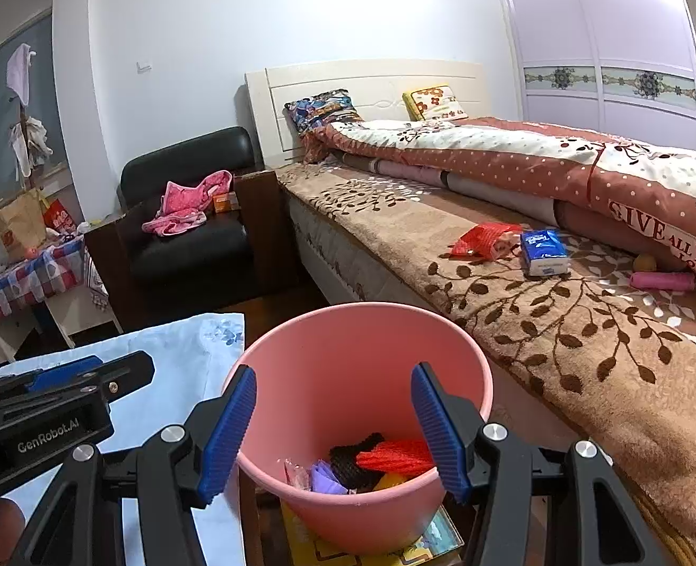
[INFO] point column 216, row 306 vs point column 374, row 347 farther: point column 216, row 306
[INFO] depth to point column 467, row 327: 36.6 cm
[INFO] distance from point column 374, row 347 to point column 118, row 253: 128.2 cm
[INFO] point column 459, row 214 distance from lens: 58.3 cm
[INFO] estimated depth of point column 118, row 253: 113.1 cm
[INFO] point column 108, row 130 z distance from camera: 142.2 cm
[INFO] depth reading for point column 253, row 468: 18.0 cm
